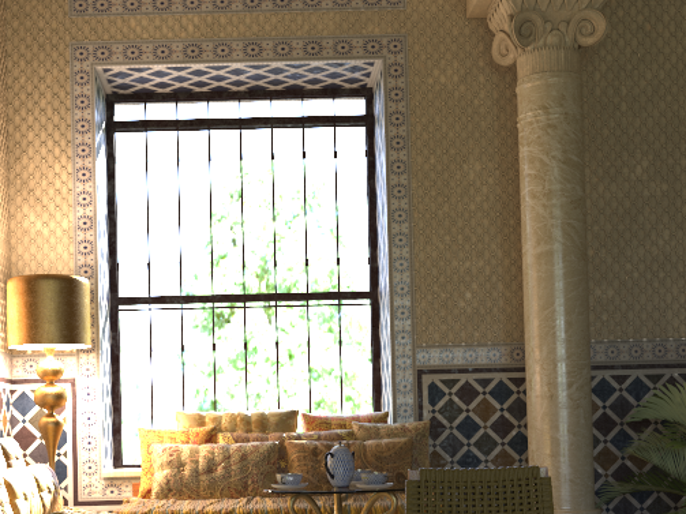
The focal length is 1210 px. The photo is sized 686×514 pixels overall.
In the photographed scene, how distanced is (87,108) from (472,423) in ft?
15.8

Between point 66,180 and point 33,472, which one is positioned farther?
point 66,180

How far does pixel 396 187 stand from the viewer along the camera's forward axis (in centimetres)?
1194

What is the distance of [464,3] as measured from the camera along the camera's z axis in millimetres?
12252

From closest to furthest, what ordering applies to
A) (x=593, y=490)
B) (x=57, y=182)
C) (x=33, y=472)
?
(x=33, y=472)
(x=593, y=490)
(x=57, y=182)

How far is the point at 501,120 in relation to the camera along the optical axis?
12116 millimetres

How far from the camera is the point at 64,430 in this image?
447 inches

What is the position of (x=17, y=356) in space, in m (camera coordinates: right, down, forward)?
(-3.14, 0.95, 11.43)

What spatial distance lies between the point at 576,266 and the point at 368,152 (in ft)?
9.48

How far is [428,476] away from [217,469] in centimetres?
575

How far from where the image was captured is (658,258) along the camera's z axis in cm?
1204

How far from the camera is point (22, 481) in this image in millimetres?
7880

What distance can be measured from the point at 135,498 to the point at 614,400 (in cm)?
469

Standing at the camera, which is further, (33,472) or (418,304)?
(418,304)

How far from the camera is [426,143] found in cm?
1202

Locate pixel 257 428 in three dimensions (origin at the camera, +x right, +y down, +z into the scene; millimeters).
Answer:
(-802, 1606, 11209)

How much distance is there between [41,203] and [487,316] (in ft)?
14.6

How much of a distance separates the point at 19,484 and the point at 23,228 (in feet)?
14.3

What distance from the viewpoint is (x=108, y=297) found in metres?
12.4

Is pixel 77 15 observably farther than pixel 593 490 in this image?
Yes

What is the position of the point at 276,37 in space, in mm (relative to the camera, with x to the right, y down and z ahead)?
(-662, -2119, 12063)

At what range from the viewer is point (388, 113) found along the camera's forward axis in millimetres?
12031

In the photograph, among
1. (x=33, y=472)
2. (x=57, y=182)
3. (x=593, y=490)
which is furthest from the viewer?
(x=57, y=182)
